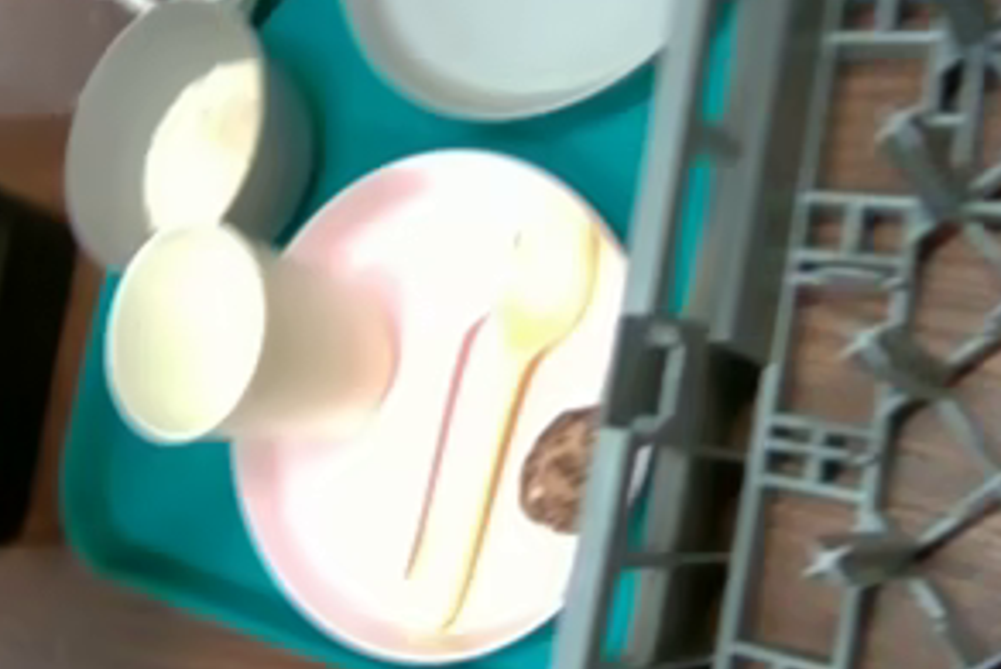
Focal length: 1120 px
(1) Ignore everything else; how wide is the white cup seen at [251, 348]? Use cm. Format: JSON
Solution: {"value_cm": 6.8}
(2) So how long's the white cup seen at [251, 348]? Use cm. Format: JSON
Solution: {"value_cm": 10.4}
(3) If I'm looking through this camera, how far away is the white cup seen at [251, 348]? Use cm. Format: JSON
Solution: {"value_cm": 36.9}
